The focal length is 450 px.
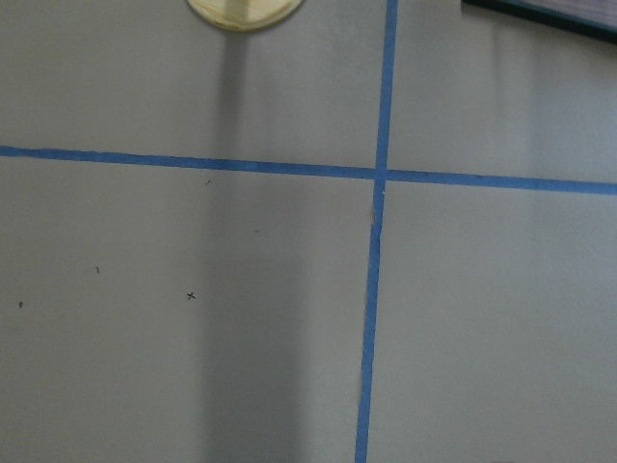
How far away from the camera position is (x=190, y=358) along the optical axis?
410 mm

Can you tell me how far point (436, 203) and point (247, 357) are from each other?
221mm

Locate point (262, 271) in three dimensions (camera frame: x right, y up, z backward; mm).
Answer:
(-43, -38, -410)

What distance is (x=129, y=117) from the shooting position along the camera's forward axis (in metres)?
0.428

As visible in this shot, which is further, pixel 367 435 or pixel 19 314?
pixel 19 314

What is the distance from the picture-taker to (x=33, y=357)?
42.1cm

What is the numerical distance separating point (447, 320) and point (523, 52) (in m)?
0.252

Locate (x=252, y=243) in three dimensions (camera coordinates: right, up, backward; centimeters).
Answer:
(-5.3, -1.2, -41.2)

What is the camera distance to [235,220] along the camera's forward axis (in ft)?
1.359

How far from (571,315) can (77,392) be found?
1.485 ft

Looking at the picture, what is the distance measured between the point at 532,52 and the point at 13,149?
500 millimetres

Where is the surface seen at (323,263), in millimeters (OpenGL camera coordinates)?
(12, -31, -406)

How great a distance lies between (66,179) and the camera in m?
0.429

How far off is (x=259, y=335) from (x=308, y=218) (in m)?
0.115

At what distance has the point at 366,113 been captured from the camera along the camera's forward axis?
411mm

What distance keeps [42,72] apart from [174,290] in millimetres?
253

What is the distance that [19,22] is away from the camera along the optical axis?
0.442 metres

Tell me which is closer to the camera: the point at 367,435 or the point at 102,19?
the point at 367,435

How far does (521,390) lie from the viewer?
15.29 inches

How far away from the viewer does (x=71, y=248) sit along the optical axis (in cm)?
42.4
